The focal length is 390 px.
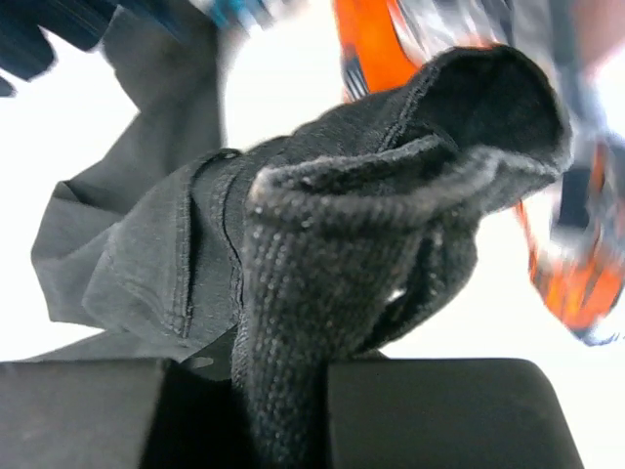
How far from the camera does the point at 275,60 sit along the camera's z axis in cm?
37.5

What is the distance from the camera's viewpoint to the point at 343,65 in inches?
13.06

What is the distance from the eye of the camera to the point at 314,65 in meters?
0.358

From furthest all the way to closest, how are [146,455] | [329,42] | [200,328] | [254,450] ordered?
[329,42], [200,328], [254,450], [146,455]

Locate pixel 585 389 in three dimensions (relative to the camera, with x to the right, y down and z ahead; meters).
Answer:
(0.186, 0.104, 0.262)

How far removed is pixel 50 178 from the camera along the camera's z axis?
487mm

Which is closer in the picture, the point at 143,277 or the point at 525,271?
the point at 143,277

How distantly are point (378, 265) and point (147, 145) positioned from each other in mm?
385

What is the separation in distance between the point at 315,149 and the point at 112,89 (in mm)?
448

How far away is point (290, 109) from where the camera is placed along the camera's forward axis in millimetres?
364

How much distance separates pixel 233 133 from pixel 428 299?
1.145 ft

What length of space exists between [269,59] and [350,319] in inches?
14.46

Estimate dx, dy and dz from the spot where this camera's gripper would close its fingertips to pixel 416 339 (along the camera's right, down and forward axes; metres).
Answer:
(0.087, 0.062, 0.158)

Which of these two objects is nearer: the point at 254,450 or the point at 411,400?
the point at 411,400

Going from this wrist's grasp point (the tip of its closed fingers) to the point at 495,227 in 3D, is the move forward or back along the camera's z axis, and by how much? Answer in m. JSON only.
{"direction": "forward", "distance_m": 0.142}

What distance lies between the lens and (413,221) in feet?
0.208

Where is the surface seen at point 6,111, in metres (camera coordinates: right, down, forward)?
(-0.432, -0.176, 0.534)

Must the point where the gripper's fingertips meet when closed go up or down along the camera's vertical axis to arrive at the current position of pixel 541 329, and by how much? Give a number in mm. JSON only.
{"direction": "down", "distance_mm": 47}

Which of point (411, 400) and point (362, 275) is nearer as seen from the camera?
point (411, 400)

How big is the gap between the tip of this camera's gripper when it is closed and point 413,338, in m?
0.191

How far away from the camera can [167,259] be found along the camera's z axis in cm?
17.6

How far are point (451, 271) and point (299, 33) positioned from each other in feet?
1.176

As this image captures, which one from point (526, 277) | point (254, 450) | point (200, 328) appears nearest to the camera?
point (254, 450)

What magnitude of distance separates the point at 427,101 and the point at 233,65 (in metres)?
0.347

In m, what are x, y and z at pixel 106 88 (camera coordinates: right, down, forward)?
(-0.251, -0.180, 0.462)

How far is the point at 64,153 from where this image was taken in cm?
48.1

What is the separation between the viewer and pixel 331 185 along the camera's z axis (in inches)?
2.50
